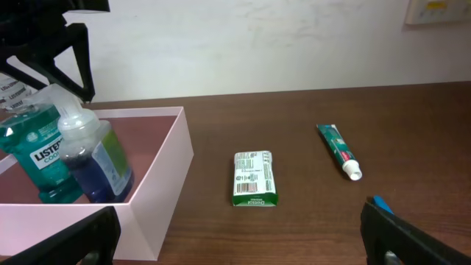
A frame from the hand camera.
Using a camera-centered coordinate system with x right, y down, z forward, where is the green soap packet, in centimetres? Answer: [2.5, 7.6, 29.1]
If the camera's axes are x right, y down, z forward, what are the coordinates of the bottle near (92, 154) relative to the camera, in centimetres? Answer: [-18.2, 3.0, 30.6]
Output the position of the teal toothpaste tube relative to the camera: x, y, z in centimetres, axes x right, y down, z forward. Answer: [16.2, 3.9, 34.1]
